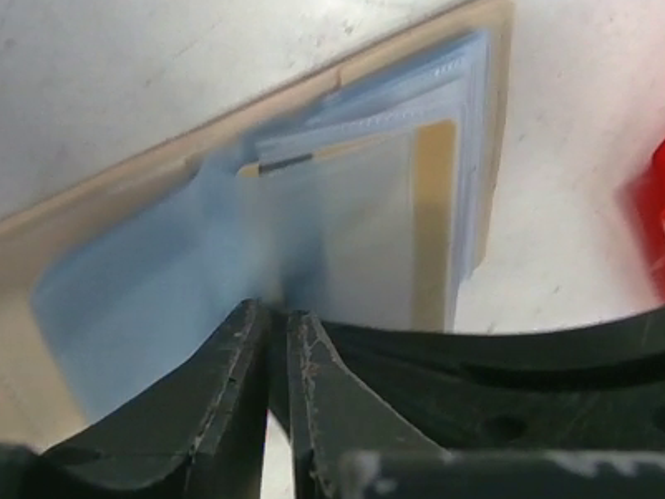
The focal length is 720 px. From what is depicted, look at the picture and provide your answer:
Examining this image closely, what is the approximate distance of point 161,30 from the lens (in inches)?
5.58

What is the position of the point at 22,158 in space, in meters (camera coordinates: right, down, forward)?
(-0.061, -0.018, 0.137)

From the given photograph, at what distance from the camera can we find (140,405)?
0.090 m

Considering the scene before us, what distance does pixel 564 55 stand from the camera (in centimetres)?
23.6

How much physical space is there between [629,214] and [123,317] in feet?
0.841

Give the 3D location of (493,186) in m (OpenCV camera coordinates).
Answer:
(0.055, -0.022, 0.251)

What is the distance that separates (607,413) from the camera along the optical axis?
0.464ft

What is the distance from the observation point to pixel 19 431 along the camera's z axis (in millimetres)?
172

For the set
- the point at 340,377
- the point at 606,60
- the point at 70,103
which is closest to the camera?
the point at 340,377

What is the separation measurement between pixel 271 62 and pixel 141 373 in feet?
0.288

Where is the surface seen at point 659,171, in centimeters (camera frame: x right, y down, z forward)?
(14.6, -3.5, 32.7)

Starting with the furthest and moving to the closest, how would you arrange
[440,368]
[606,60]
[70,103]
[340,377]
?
[606,60] → [440,368] → [70,103] → [340,377]

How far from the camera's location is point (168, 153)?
0.518 feet

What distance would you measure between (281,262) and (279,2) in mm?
66

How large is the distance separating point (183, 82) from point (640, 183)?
9.74 inches

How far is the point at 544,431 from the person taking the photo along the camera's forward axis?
0.145 metres

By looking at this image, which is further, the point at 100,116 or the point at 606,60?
the point at 606,60

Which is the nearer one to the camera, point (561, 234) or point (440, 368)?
point (440, 368)

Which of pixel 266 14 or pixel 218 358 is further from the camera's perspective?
pixel 266 14

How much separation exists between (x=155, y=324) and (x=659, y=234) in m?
0.296

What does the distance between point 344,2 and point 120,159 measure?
64mm

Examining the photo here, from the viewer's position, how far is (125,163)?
0.153m

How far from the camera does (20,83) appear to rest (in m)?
0.129
